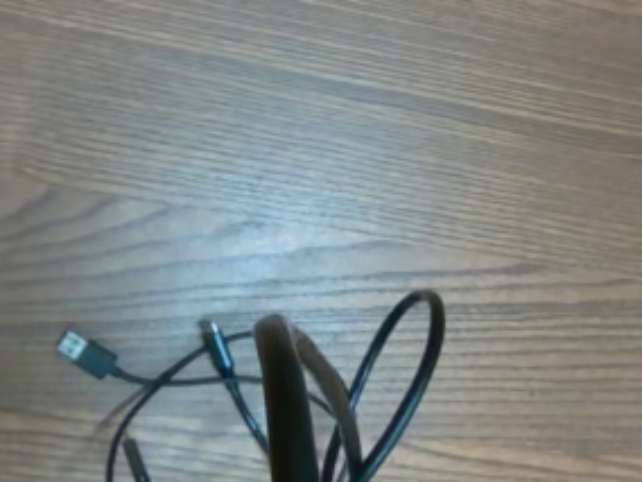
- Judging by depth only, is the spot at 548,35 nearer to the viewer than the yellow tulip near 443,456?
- I can't tell, because I don't see any yellow tulip.
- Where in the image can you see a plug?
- 87,356
